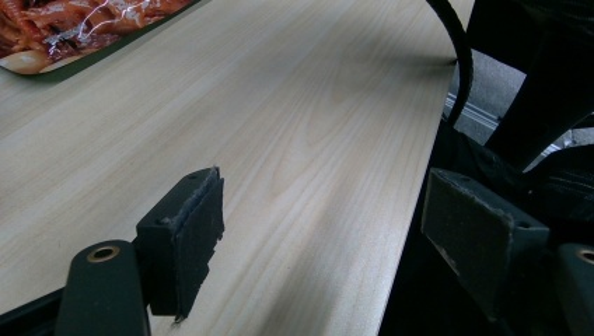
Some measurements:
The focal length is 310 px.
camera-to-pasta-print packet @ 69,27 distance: 0.173 meters
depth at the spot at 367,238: 0.153 meters
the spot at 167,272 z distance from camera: 0.066 meters
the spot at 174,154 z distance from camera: 0.154 meters
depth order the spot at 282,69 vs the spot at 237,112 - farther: the spot at 282,69
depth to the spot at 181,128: 0.164 meters
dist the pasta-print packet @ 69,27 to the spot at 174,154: 0.102 meters
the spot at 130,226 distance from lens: 0.131 meters
